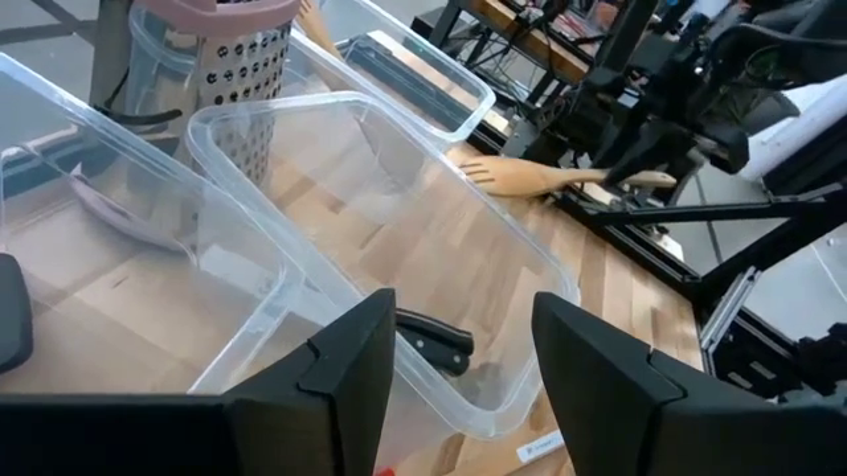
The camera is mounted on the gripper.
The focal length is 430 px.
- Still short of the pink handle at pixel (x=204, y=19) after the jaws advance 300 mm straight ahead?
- no
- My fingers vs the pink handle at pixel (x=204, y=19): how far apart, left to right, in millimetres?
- left: 136 mm
